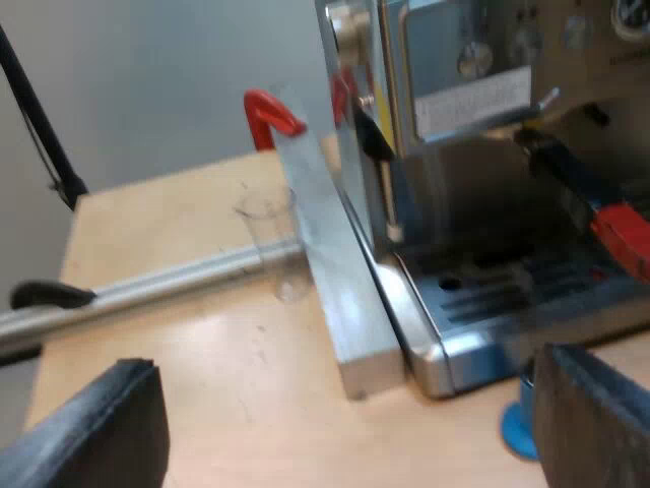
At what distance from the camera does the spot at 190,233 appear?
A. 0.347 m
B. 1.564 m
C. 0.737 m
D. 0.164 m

C

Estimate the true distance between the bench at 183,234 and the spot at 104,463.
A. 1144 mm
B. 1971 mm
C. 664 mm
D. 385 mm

C

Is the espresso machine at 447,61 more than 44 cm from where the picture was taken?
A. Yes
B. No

B

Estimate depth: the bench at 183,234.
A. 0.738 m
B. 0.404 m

A

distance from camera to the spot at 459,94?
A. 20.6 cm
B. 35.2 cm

B

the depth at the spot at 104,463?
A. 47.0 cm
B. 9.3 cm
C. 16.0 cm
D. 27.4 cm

B

